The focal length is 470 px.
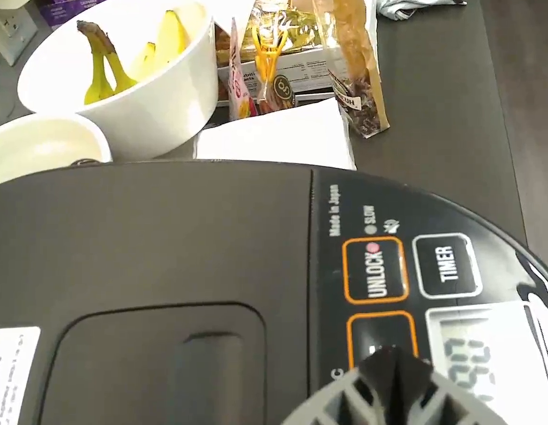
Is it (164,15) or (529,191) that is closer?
(164,15)

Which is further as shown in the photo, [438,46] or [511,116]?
[511,116]

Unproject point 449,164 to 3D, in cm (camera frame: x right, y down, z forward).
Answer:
(21.5, -6.5, 56.2)

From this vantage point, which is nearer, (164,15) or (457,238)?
(457,238)

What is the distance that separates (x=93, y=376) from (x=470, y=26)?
782 millimetres

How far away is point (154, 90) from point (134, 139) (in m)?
0.065

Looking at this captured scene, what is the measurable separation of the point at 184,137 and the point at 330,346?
1.517 ft

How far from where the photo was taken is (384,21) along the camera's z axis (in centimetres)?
78.1

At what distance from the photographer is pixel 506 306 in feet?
0.382

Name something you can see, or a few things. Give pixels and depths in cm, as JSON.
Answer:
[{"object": "gold-outlined button", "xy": [376, 335], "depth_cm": 11.8}]

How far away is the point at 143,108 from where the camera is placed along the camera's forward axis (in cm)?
48.5

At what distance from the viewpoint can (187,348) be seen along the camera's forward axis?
0.126 m

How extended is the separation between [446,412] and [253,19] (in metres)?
0.684

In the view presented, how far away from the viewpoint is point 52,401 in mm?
125

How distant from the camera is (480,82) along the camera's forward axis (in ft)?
2.098

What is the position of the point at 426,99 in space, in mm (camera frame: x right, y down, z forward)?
(210, -165, 643)

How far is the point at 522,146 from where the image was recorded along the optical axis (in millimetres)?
1575

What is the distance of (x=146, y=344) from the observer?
130 mm
